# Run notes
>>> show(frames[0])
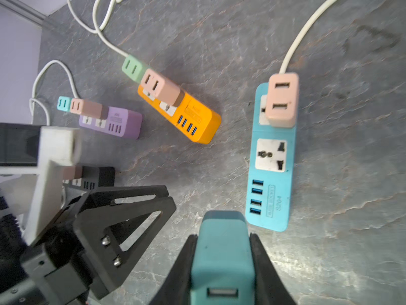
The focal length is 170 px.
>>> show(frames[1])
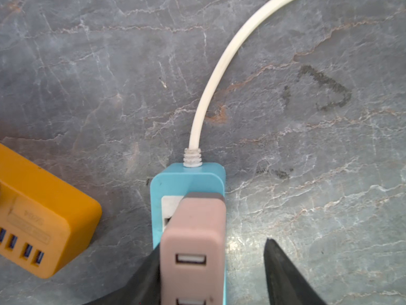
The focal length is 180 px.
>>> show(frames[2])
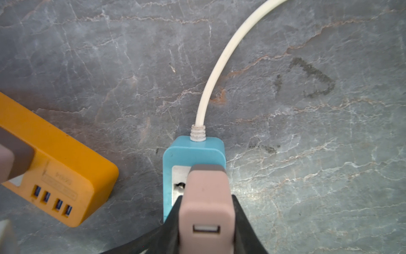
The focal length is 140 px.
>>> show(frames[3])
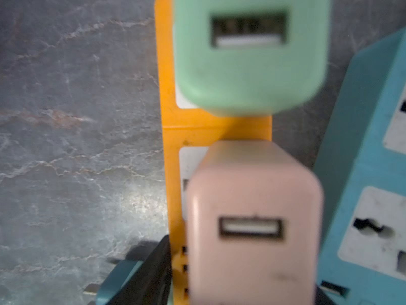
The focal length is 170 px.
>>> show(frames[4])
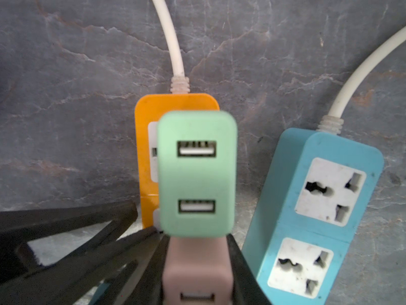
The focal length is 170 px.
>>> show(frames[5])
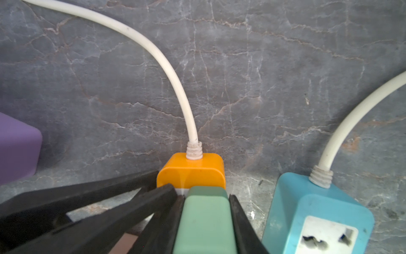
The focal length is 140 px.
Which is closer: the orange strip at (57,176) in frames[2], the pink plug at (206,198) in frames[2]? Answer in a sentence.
The nearer one is the pink plug.

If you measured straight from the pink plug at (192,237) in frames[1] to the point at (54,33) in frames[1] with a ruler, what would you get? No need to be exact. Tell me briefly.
Close to 7 inches.

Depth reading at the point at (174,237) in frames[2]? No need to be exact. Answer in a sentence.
Its depth is about 3 inches.

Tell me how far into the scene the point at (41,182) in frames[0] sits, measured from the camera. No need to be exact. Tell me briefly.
6 inches.

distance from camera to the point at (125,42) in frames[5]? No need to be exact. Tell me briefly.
Maybe 5 inches.

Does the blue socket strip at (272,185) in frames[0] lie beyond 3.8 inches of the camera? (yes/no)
Yes.

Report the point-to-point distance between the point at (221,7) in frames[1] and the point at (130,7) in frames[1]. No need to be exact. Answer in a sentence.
They're about 3 inches apart.

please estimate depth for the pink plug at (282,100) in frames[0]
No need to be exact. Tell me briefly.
6 inches from the camera.

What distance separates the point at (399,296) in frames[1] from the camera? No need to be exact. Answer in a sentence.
The depth is 5 inches.

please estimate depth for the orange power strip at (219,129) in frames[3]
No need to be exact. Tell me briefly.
Estimated at 3 inches.

